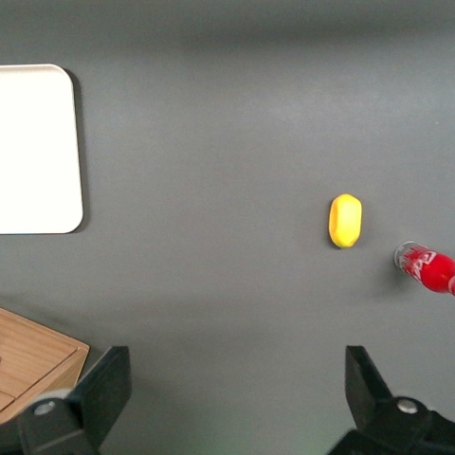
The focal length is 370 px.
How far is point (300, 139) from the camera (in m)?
0.584
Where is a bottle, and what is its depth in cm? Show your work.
Position in the image: (427, 265)
Edge pixels: (429, 289), (447, 256)
Span in pixels = sqrt((447 - 429)**2 + (289 - 256)**2) = 38 px
Real span ~ 4.9 cm
Depth = focal length * real span / span in pixels = 370 * 4.9 / 38 = 47.7 cm
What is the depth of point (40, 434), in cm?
8.4
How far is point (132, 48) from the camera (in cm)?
57.2
